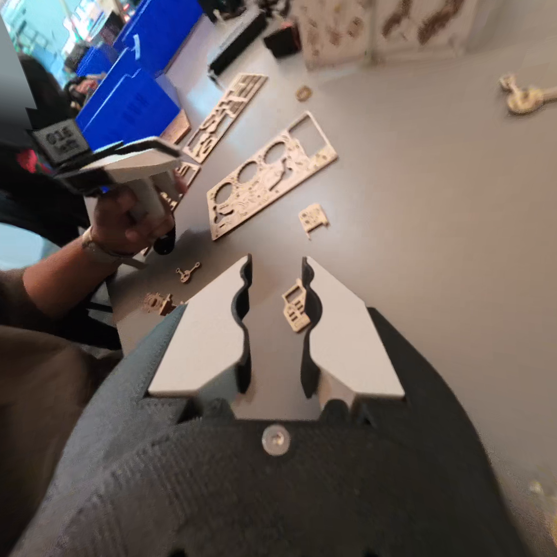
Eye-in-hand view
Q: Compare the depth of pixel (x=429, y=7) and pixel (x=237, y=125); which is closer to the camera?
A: pixel (x=429, y=7)
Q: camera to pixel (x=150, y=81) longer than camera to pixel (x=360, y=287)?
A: yes
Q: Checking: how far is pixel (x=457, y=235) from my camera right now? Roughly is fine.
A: about 6 inches
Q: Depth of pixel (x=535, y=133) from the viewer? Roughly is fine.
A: about 6 inches
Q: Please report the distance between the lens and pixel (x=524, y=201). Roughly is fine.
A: about 5 inches
